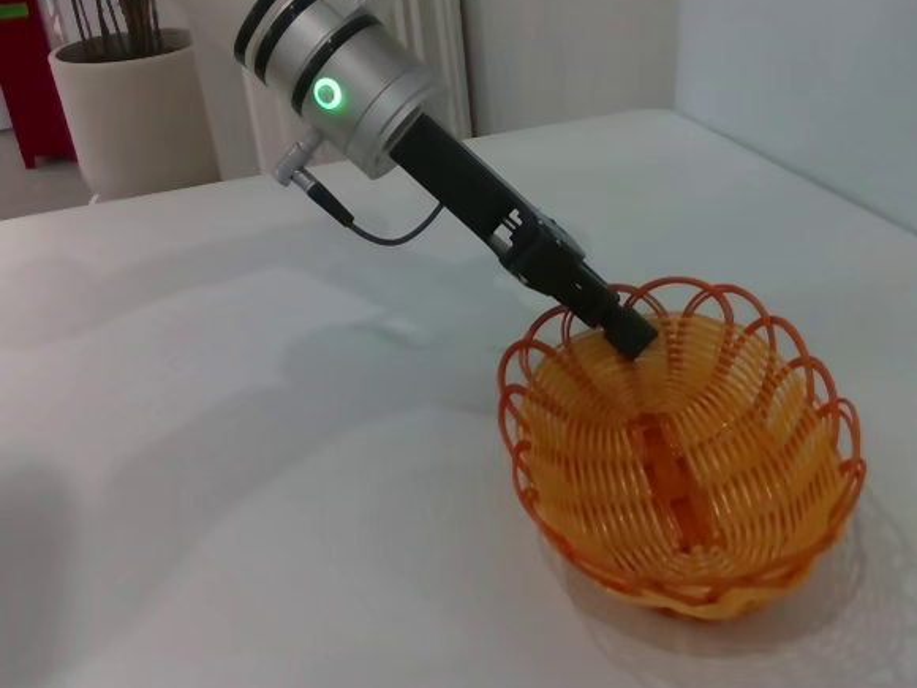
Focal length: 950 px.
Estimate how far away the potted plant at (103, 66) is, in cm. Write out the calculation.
True size ≈ 25.8 cm
Edge pixels: (55, 77), (190, 48)
Apparent size = √((190 - 55)² + (77 - 48)²) = 138 px
Depth = focal length · true size / apparent size = 950 · 25.8 / 138 = 177.6 cm
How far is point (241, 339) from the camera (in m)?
0.527
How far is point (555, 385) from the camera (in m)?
0.416
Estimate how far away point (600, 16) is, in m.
1.257
